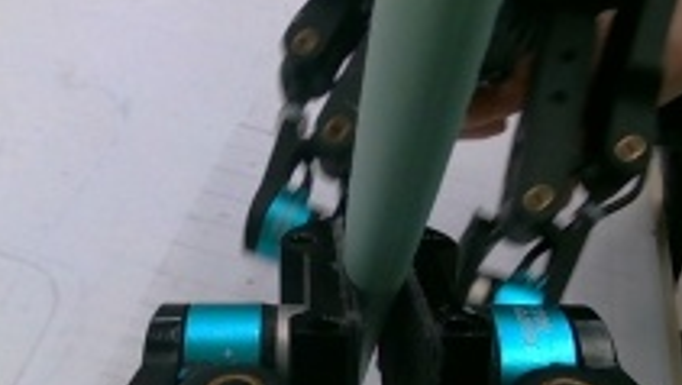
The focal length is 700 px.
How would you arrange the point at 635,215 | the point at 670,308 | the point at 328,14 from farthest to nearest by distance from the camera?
the point at 635,215
the point at 670,308
the point at 328,14

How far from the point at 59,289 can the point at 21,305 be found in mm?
18

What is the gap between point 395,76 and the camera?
7.0cm

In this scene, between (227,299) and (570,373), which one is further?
(227,299)

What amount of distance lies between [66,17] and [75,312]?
0.806 feet

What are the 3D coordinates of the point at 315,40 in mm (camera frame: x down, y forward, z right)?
(-36, 173, -7)

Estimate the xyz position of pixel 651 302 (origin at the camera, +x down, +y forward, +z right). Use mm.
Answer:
(56, 359, 155)

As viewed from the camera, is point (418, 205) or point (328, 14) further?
point (328, 14)

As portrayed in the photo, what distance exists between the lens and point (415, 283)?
0.092 m

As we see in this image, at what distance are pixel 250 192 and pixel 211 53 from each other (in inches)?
5.14

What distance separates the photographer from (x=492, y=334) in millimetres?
83

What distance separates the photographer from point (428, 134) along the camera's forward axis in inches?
2.91

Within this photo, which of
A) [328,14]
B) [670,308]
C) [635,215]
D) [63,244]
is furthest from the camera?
[635,215]

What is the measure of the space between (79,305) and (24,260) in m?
0.038

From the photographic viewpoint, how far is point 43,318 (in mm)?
296

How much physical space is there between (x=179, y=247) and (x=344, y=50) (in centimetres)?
18.8

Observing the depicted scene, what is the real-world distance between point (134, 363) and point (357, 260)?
22.6 cm

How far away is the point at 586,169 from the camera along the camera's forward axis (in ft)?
0.570

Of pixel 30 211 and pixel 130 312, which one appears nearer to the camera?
pixel 130 312

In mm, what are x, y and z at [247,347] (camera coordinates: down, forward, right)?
(19, 83, -11)

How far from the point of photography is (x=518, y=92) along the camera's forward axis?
20.9 centimetres

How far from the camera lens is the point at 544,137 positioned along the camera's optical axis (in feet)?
0.558

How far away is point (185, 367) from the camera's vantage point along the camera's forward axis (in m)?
0.083
